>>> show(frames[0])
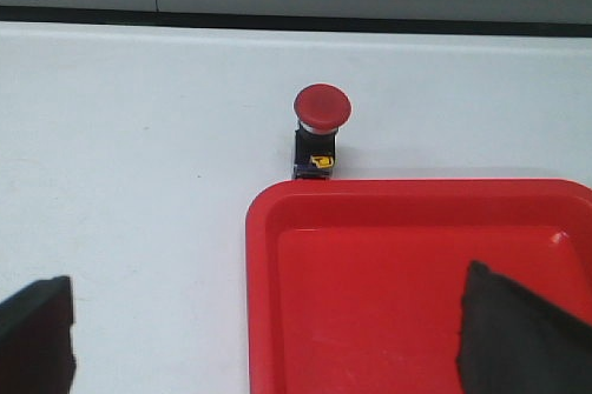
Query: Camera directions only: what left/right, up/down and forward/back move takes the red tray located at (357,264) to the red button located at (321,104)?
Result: left: 28 millimeters, up: 111 millimeters and back: 17 millimeters
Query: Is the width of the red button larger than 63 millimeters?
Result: nope
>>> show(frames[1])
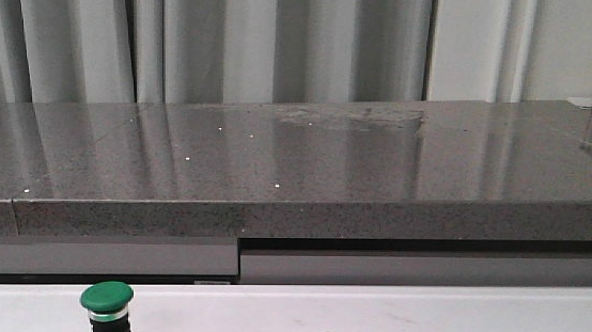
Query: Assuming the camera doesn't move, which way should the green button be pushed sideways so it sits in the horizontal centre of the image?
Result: right
